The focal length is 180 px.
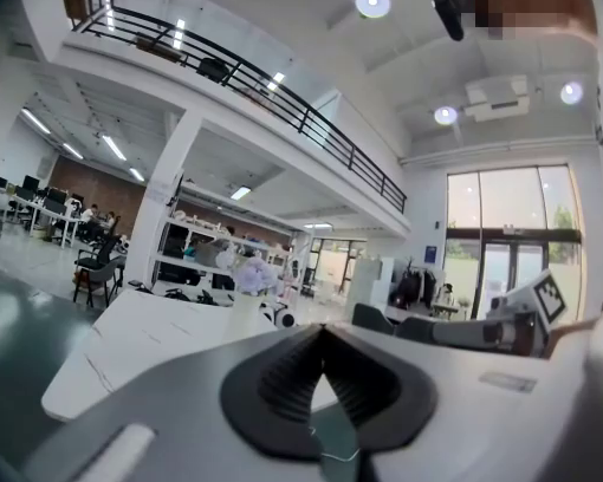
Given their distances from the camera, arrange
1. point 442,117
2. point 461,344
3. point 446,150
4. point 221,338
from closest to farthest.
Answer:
point 461,344
point 221,338
point 442,117
point 446,150

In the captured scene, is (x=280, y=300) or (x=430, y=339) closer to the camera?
(x=430, y=339)

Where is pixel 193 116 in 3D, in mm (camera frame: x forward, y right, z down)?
(1662, -1281, -1424)

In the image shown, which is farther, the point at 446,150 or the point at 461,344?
the point at 446,150

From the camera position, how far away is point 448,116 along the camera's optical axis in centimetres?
284.7

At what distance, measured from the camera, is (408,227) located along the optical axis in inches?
181.17

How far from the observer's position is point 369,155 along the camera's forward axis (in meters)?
4.096

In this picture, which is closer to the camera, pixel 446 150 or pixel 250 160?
pixel 250 160

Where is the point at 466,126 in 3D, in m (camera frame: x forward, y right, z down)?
(3.389, 4.760, -3.387)

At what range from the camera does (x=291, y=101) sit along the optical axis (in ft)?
9.054

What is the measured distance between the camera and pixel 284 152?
2397 millimetres

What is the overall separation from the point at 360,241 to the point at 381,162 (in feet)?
9.699

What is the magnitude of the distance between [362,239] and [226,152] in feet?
15.835

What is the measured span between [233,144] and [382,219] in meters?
3.487

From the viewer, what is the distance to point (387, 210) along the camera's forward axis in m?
3.928

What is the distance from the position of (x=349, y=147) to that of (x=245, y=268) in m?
3.983

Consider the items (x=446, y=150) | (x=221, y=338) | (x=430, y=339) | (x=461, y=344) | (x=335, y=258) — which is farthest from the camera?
(x=335, y=258)

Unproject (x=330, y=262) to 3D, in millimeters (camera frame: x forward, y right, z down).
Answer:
(7089, 1162, 887)

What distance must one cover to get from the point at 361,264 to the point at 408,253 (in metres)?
1.482

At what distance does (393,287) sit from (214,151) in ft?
17.700

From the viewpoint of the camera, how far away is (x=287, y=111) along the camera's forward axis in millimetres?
2565

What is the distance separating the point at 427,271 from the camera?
3.938 m

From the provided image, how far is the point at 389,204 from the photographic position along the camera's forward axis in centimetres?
394.9
